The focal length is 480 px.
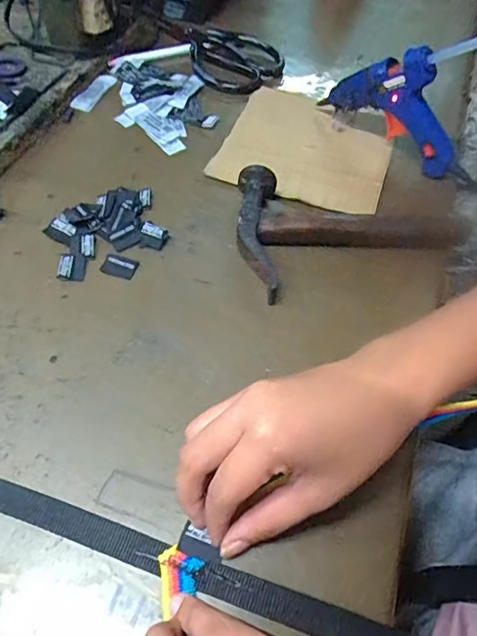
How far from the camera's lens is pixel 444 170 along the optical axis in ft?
1.47

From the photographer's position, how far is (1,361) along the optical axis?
322mm

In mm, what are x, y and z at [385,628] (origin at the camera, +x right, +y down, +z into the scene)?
(74, 158, 245)

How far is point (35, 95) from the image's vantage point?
0.47 m

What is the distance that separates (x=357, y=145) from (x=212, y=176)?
15.6 centimetres

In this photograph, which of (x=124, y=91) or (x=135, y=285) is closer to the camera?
(x=135, y=285)

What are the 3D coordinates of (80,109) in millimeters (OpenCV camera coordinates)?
(-161, -212, 491)

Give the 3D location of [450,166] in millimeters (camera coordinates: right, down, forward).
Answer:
(196, -140, 447)

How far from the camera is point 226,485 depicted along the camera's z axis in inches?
9.00

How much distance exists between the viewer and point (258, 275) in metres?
0.38

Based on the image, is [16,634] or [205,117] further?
[205,117]

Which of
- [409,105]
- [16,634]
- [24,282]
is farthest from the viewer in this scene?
[409,105]

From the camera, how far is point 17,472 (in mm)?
281

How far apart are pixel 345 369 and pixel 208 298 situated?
0.14 m

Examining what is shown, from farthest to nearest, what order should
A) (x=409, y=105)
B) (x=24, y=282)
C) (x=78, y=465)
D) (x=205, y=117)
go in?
(x=205, y=117)
(x=409, y=105)
(x=24, y=282)
(x=78, y=465)

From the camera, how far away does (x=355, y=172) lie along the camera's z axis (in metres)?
0.46

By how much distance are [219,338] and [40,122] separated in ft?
0.96

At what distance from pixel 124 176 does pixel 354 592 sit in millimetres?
373

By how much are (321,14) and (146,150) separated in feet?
1.45

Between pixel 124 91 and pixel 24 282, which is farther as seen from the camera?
pixel 124 91

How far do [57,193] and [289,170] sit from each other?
208mm

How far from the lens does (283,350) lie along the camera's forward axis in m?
0.35

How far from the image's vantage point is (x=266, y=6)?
0.63m
